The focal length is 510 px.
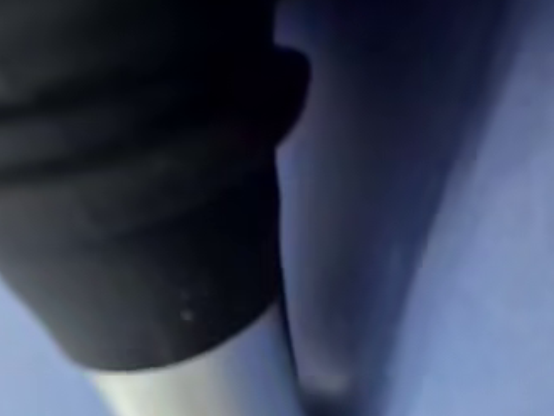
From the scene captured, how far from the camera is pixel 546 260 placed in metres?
0.084

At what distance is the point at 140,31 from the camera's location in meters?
0.047

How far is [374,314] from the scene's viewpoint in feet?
0.340

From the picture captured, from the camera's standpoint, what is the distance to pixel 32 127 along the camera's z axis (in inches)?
1.88

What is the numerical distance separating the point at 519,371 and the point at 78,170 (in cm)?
7.8

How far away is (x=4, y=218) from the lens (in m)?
0.051

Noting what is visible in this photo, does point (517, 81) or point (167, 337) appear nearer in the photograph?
point (167, 337)

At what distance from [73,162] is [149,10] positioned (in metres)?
0.015

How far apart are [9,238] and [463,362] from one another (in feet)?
0.254

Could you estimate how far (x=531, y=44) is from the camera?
0.297ft

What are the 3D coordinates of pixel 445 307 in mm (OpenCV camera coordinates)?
(32, 19, 95)

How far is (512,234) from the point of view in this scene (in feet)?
0.290

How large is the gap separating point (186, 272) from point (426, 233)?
0.060 meters

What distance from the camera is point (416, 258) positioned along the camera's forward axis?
0.326 feet

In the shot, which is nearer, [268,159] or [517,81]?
[268,159]

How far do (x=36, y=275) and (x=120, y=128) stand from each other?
0.063ft

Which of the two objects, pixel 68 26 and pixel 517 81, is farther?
pixel 517 81

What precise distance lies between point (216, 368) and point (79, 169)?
2.7 centimetres

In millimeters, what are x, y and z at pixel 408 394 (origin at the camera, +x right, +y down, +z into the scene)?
(26, 37, 97)

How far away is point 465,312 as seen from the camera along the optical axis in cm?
9.2

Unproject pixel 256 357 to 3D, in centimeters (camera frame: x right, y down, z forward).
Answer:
(-0.2, 1.8, 6.0)
